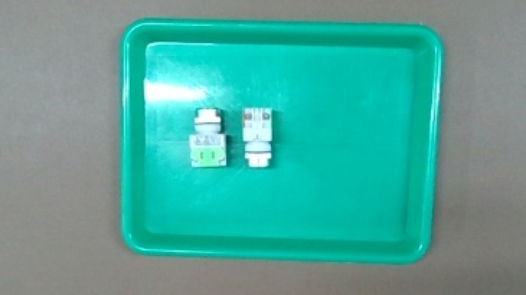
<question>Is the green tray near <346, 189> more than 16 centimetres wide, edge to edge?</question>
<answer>yes</answer>
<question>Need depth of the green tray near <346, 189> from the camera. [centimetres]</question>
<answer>62.5 centimetres</answer>
